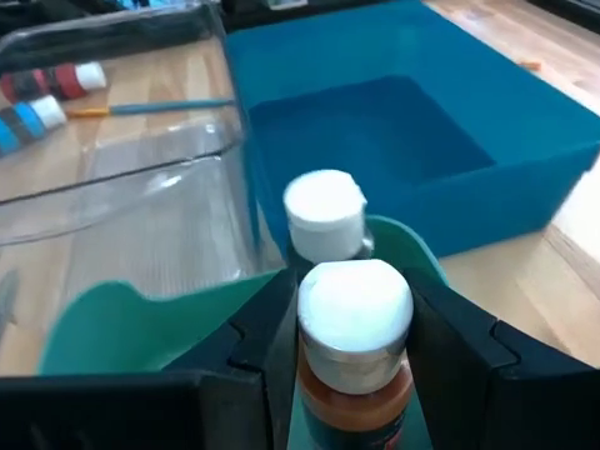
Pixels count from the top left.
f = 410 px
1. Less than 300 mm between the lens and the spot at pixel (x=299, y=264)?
Yes
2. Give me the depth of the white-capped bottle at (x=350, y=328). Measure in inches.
Roughly 3.5 in
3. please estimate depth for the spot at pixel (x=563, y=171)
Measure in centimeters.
Roughly 20.2 cm
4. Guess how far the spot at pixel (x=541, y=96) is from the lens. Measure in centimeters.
Roughly 23.9 cm
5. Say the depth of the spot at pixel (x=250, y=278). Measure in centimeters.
Roughly 19.8 cm
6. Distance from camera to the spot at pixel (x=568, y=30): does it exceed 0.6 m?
No
